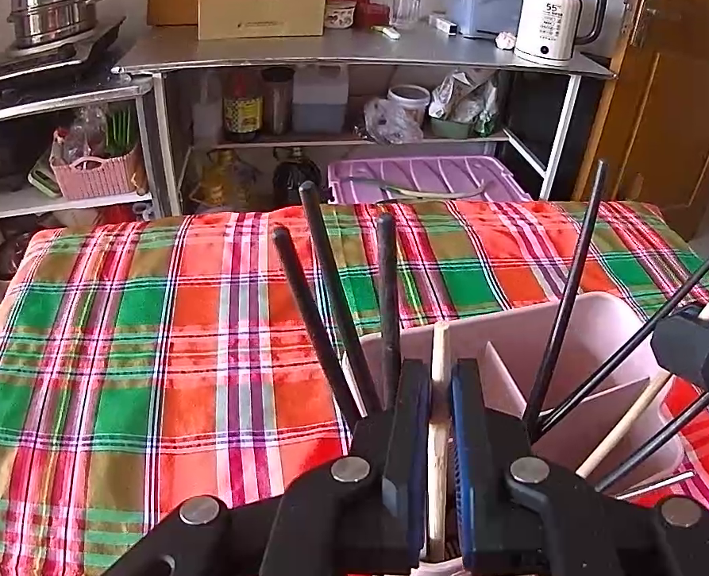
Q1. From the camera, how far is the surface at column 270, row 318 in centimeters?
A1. 40.2

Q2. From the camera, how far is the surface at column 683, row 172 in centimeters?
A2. 141.2

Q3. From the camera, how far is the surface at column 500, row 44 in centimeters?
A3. 109.0

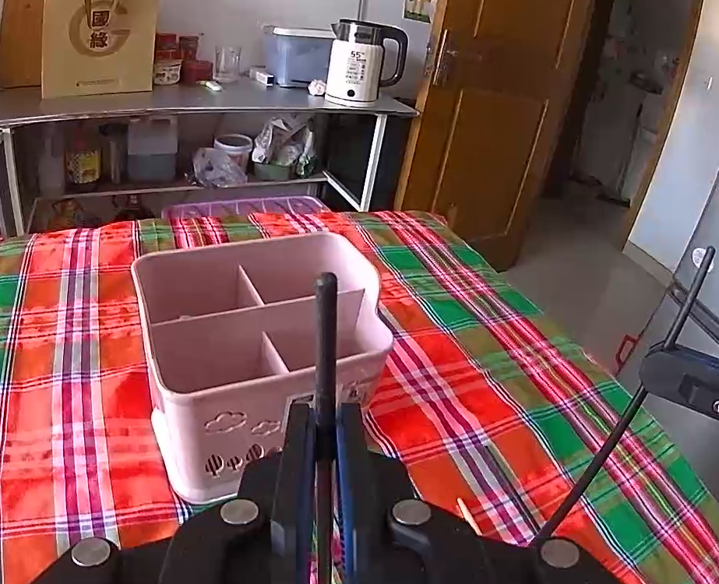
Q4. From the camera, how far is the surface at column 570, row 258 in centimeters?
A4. 245.2

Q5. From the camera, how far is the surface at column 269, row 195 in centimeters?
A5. 156.1

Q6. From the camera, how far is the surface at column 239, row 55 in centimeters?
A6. 128.9

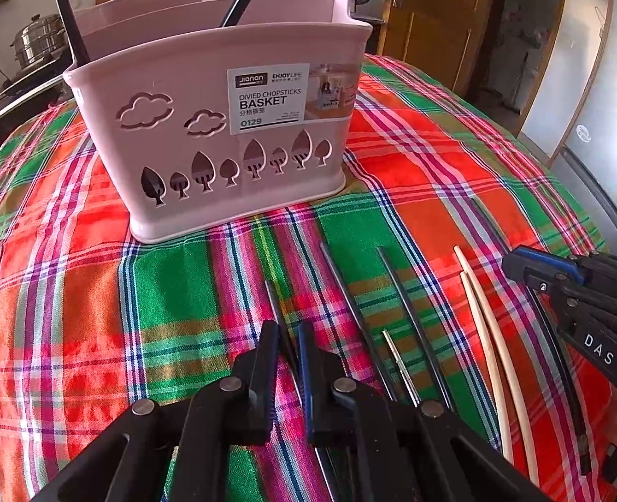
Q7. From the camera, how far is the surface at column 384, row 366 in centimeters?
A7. 11.9

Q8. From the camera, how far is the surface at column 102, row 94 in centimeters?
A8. 7.9

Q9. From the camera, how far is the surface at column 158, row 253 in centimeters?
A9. 14.1

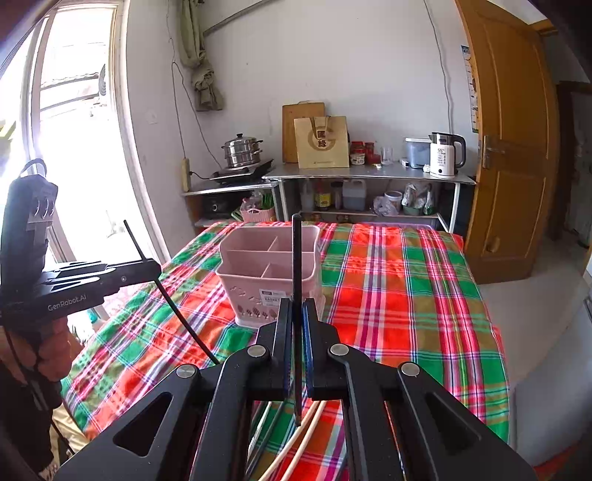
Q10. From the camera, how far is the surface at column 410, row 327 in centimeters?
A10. 30.8

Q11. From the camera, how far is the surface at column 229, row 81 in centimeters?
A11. 137.8

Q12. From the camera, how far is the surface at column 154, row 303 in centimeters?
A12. 43.4

